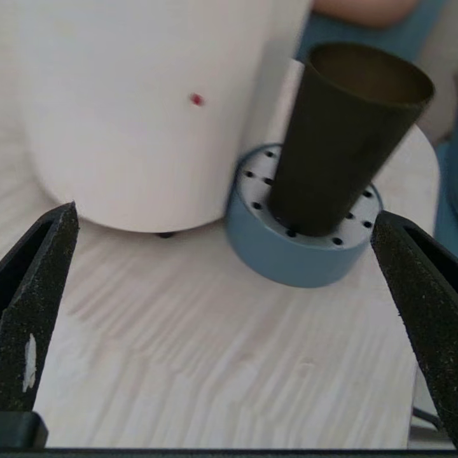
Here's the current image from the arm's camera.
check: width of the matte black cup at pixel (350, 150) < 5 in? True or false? true
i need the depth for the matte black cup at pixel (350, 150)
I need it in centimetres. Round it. The camera is 24 cm from the matte black cup at pixel (350, 150).
